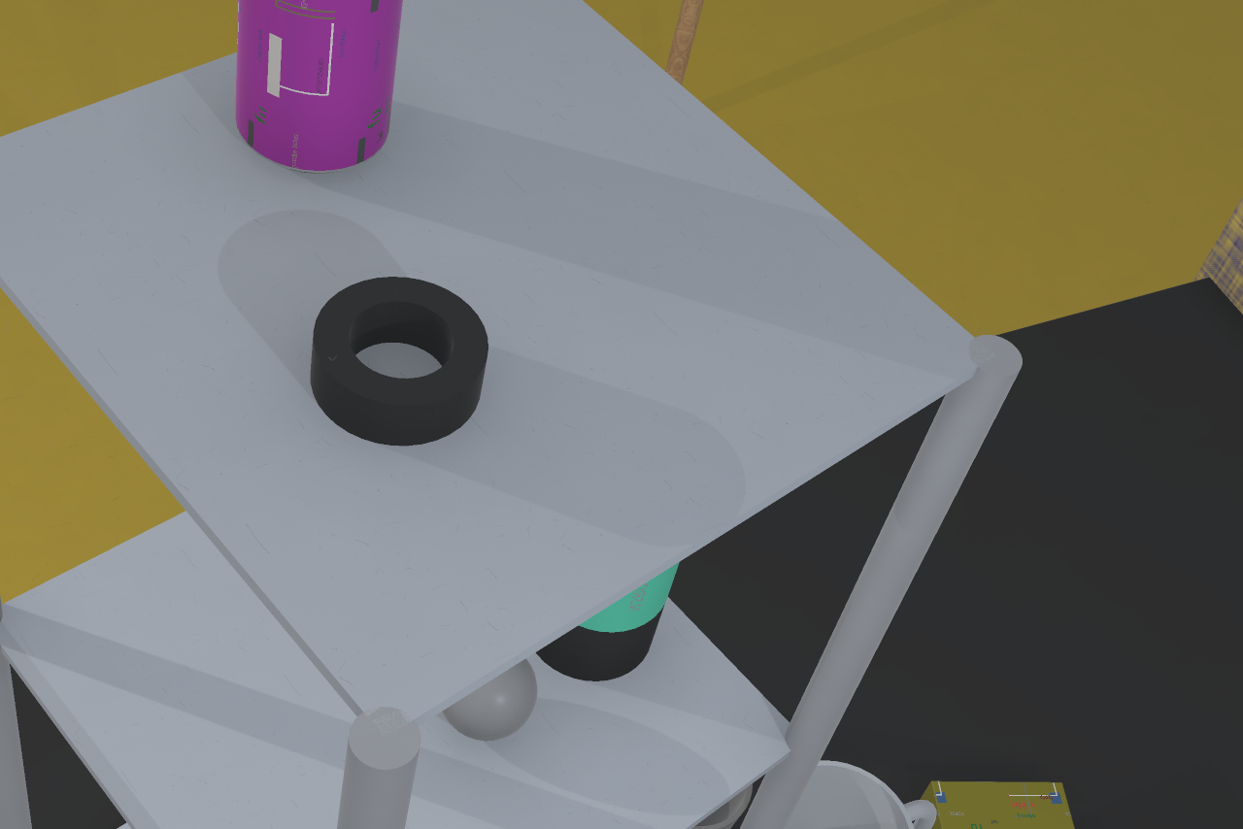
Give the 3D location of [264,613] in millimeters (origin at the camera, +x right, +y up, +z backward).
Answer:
(-159, -89, -811)

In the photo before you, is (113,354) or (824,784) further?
(824,784)

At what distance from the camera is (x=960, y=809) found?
1086 mm

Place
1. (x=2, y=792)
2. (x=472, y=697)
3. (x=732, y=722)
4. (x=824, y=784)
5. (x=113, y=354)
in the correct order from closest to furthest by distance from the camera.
(x=113, y=354) → (x=472, y=697) → (x=732, y=722) → (x=2, y=792) → (x=824, y=784)

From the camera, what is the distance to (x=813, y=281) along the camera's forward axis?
63.3 centimetres

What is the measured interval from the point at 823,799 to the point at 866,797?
2.8cm

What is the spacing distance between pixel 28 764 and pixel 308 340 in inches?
22.02

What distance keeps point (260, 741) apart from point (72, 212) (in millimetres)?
272

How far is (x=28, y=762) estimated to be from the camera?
3.379 feet

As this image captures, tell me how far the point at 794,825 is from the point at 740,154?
51.4 centimetres

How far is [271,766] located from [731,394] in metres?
0.294

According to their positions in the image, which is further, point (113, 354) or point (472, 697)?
point (472, 697)

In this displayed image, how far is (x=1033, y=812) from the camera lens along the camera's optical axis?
109.4 cm

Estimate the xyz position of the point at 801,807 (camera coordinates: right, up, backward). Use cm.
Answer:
(10.3, -22.5, -104.0)

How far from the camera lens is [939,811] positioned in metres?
1.083

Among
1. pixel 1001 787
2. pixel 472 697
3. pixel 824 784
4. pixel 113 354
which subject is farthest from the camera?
pixel 1001 787

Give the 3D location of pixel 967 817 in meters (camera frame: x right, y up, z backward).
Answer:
(0.207, -0.241, -1.083)

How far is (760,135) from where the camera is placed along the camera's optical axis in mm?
2624

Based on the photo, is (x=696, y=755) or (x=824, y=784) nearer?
(x=696, y=755)

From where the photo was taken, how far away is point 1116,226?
2.633m

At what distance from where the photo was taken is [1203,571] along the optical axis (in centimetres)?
128.3

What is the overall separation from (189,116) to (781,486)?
0.804 feet

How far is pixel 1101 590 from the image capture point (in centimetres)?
125.5
